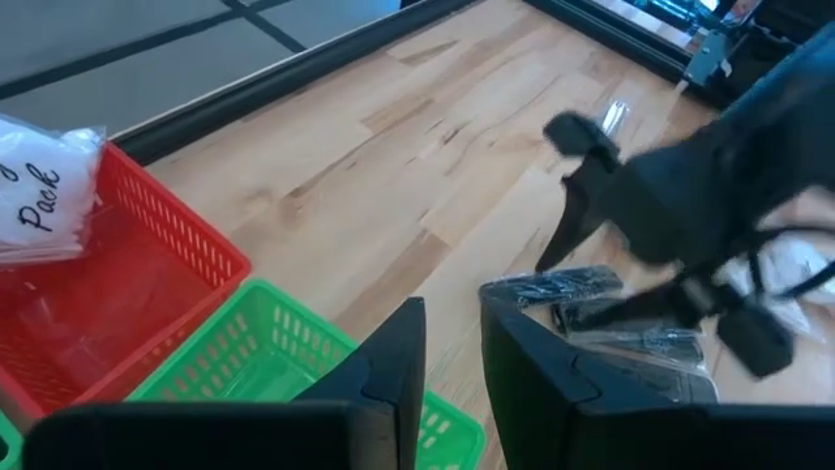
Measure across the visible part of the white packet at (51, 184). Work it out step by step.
Real span ≈ 7.3 cm
Edges: (51, 135), (51, 260)
Span in pixels = 260 - 135 = 125 px
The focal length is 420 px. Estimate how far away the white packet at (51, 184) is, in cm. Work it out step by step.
Distance from the camera = focal length × real span / span in pixels = 420 × 7.3 / 125 = 24.5 cm
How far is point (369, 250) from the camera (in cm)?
33.2
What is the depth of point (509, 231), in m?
0.373
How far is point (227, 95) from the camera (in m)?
0.379
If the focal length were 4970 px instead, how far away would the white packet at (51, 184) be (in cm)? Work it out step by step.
Distance from the camera = focal length × real span / span in pixels = 4970 × 7.3 / 125 = 290.2 cm
